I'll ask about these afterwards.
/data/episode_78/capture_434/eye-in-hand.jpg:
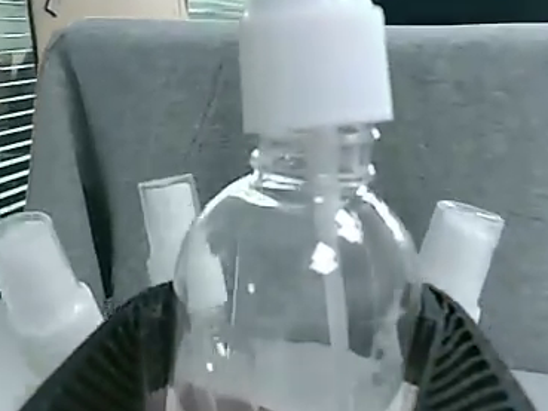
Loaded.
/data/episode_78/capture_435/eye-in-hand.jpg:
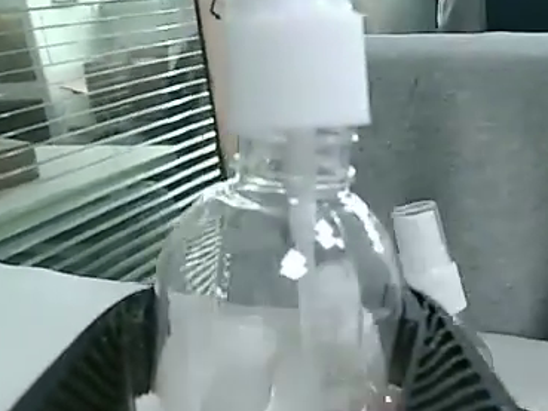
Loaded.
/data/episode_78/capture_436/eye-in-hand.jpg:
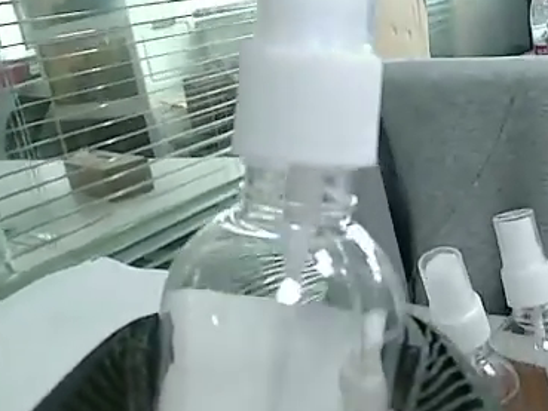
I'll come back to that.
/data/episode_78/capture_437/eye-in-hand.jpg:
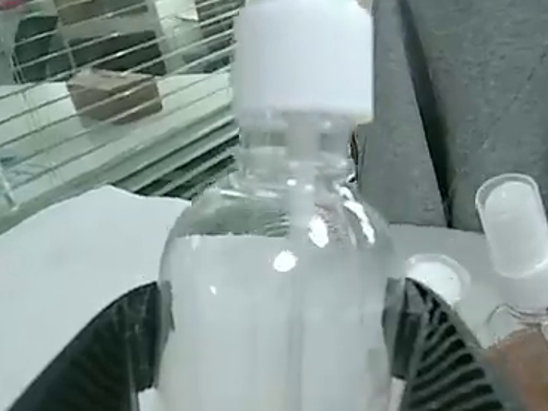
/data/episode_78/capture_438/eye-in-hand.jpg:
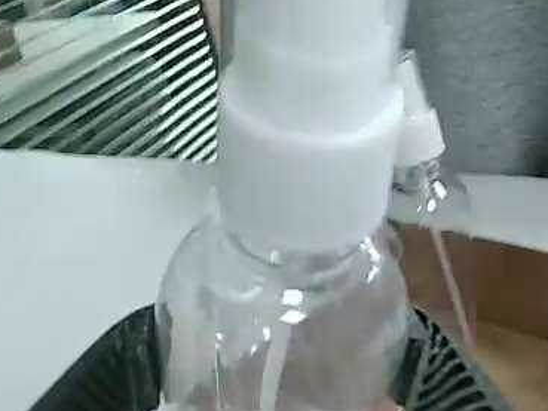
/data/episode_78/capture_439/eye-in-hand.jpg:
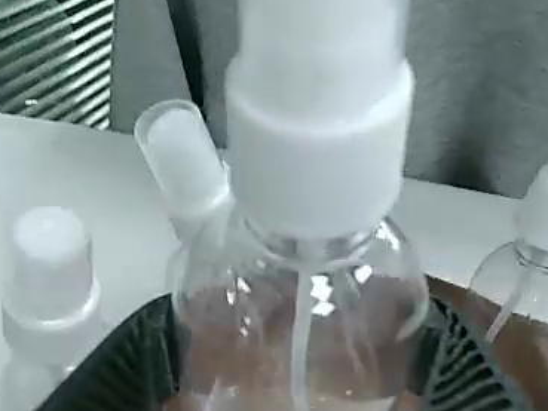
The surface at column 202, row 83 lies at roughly 47.2 centimetres from the camera.
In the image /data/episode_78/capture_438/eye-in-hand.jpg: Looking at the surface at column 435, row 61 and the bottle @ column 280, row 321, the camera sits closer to the bottle @ column 280, row 321.
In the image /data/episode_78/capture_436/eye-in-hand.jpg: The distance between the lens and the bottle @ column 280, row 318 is 11.6 centimetres.
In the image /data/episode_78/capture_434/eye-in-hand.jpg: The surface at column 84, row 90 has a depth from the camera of 42.4 centimetres.
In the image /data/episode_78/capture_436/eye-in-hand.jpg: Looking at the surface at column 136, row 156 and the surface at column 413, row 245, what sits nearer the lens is the surface at column 413, row 245.
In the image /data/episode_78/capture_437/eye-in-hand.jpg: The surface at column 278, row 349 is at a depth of 11.7 centimetres.
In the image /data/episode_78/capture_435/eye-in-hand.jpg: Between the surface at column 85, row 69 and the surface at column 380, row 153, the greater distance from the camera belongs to the surface at column 85, row 69.
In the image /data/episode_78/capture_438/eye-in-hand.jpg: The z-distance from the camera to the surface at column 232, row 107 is 9.3 centimetres.
